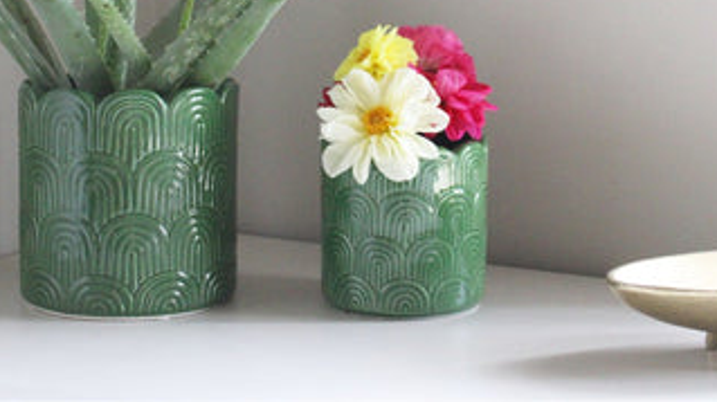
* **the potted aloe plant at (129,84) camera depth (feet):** 4.1
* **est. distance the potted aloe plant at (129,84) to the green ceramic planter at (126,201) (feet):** 0.2
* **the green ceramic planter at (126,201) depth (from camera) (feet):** 4.1
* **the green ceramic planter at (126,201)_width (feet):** 0.4
